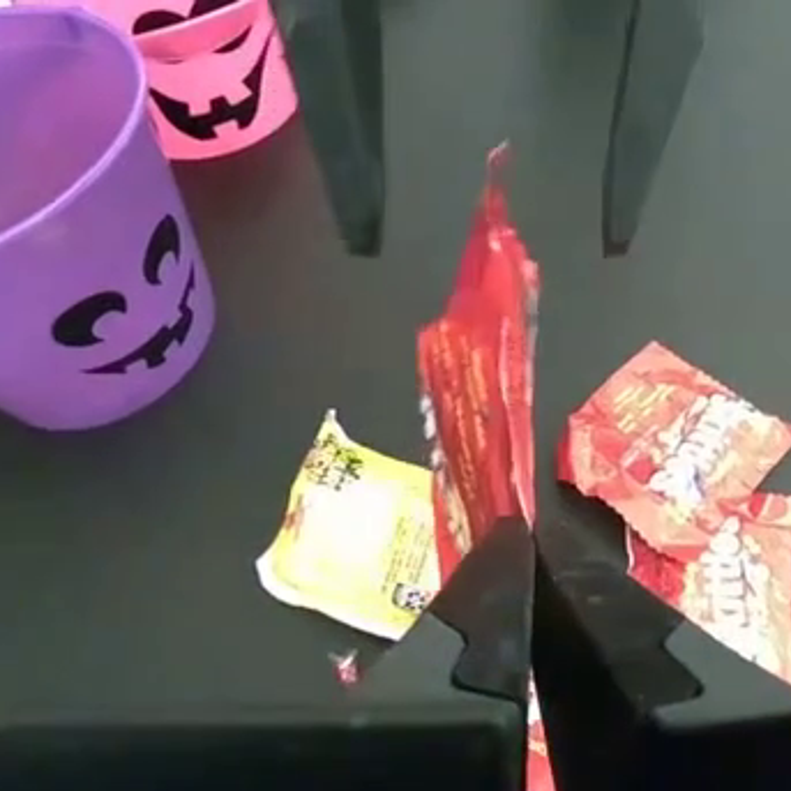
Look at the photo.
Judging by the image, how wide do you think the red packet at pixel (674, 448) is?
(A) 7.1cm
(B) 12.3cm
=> A
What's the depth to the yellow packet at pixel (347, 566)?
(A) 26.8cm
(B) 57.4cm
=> A
